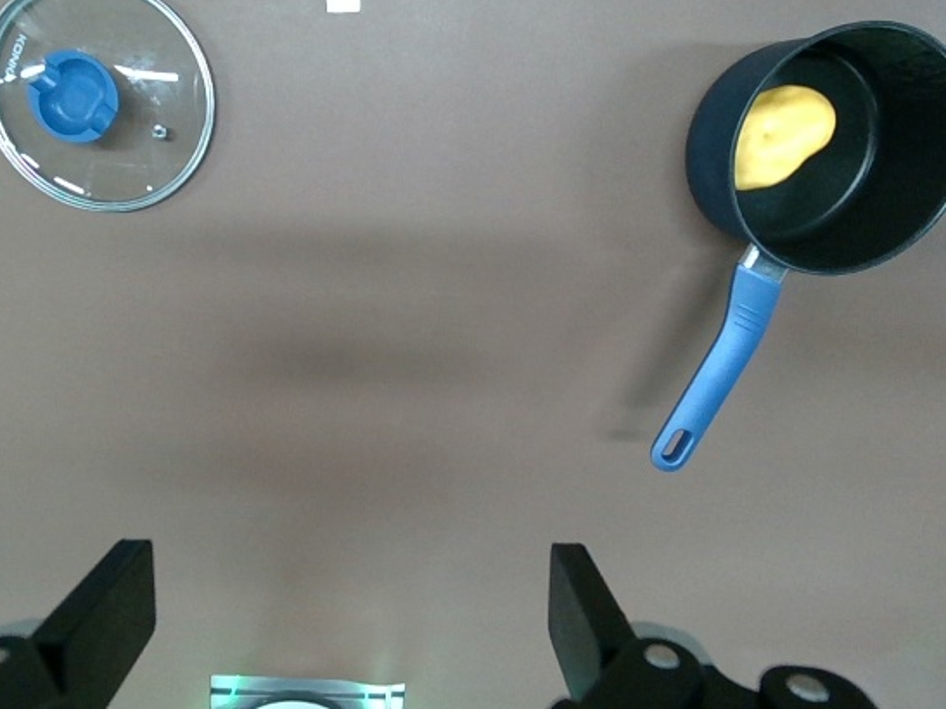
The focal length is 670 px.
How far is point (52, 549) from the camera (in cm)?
62.0
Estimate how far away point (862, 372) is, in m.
0.59
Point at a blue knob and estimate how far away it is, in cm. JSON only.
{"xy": [71, 95], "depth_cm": 46.0}
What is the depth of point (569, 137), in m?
0.53
